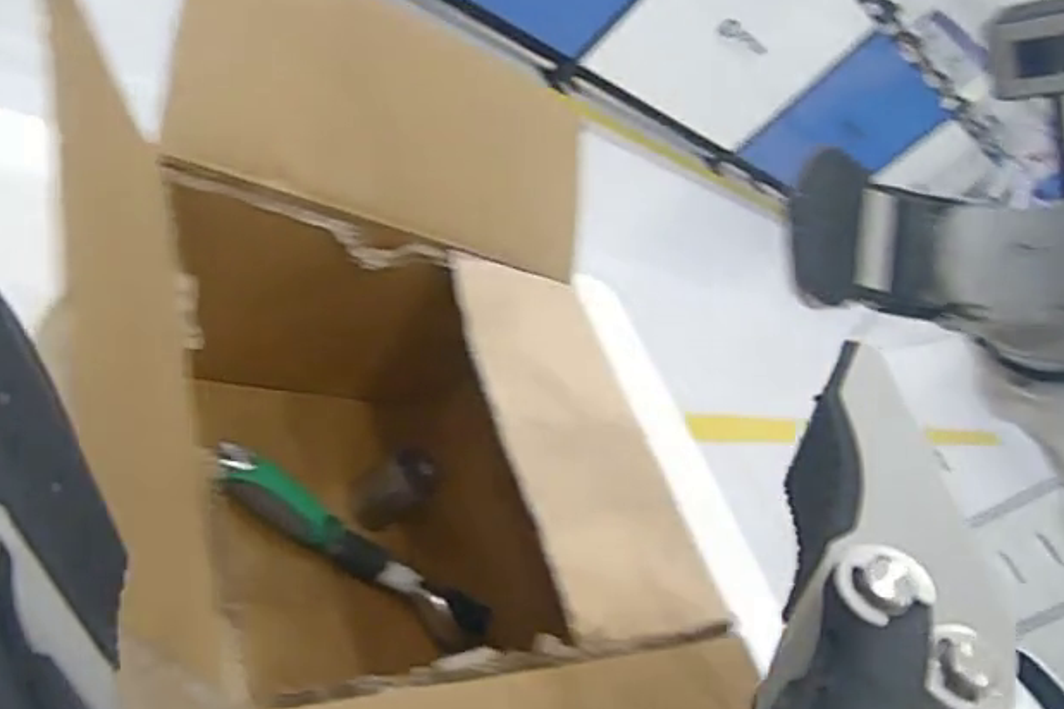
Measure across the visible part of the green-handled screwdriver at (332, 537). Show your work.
True span ≈ 19.1 cm
Edges: (215, 458), (484, 639)
Apparent span = sqrt((484 - 215)^2 + (639 - 458)^2) = 324 px
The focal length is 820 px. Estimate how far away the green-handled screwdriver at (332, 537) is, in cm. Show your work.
Distance from the camera = focal length * true span / apparent span = 820 * 19.1 / 324 = 48.3 cm
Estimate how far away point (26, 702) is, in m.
0.069
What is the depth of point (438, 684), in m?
0.291
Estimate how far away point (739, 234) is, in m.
3.903
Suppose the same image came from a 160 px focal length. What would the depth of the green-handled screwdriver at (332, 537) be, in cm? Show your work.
Distance from the camera = focal length * true span / apparent span = 160 * 19.1 / 324 = 9.4 cm
